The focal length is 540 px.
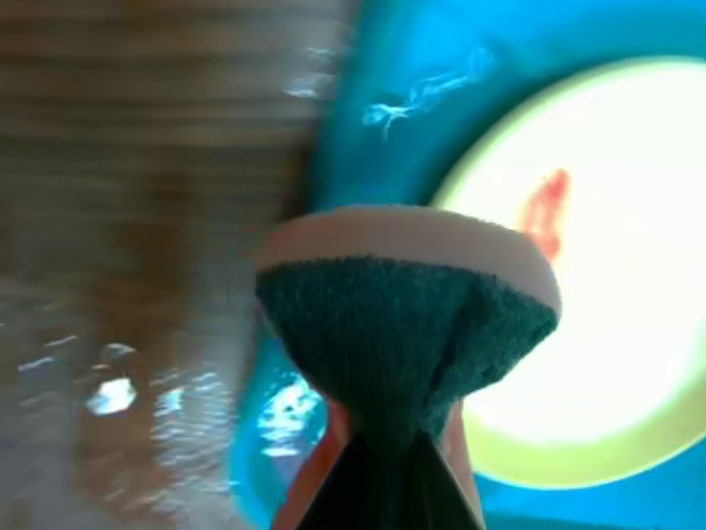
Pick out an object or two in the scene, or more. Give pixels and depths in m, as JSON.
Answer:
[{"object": "sponge", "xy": [404, 306], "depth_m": 0.078}]

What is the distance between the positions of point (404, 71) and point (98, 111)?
9.9 cm

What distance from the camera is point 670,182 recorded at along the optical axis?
20.2 centimetres

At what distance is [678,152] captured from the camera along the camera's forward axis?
198 millimetres

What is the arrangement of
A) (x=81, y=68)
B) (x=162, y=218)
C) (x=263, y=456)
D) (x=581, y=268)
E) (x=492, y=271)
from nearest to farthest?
1. (x=492, y=271)
2. (x=81, y=68)
3. (x=162, y=218)
4. (x=581, y=268)
5. (x=263, y=456)

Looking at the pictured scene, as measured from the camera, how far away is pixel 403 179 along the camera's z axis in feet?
0.63

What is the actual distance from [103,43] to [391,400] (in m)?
0.15

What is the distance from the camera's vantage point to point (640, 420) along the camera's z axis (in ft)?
0.81

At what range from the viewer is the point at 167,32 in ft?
0.55

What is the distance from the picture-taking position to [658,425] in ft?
0.81

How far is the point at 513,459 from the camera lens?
0.794 feet

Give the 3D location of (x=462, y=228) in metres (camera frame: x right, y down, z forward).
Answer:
(0.018, -0.006, 0.085)

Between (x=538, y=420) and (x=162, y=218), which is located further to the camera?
(x=538, y=420)

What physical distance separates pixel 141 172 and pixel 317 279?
127 millimetres

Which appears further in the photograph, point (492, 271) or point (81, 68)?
point (81, 68)

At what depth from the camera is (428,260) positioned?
7.9 cm

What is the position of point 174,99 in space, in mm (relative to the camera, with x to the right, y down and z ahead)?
(-57, -53, 176)

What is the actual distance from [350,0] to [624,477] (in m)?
0.27
